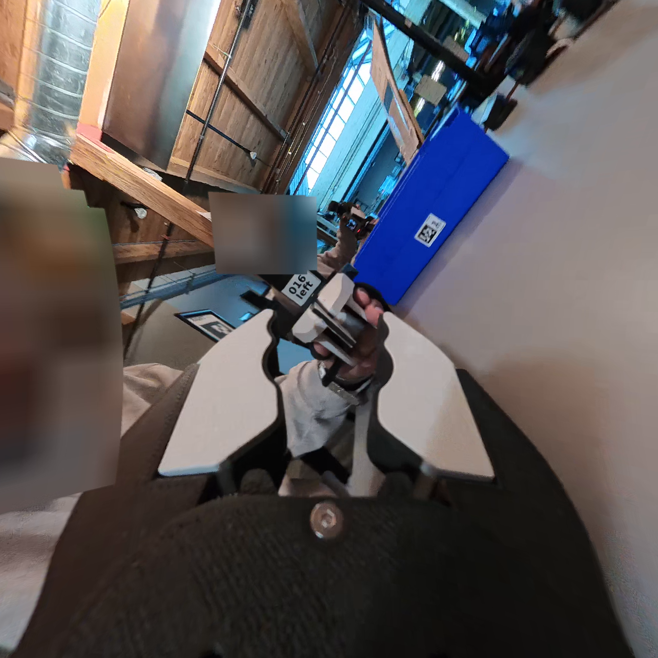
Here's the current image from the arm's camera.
1. Compute the depth of the spot at (547, 440) in camera coordinates.
12.3 cm.
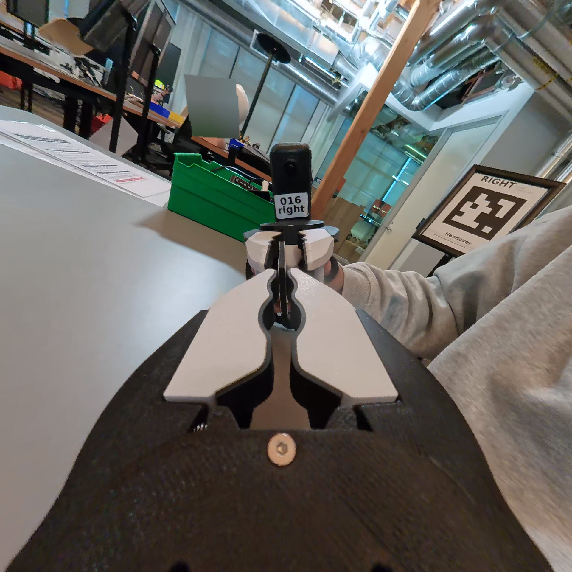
2. Compute the depth of the spot at (318, 32) in camera coordinates.
395.0 cm.
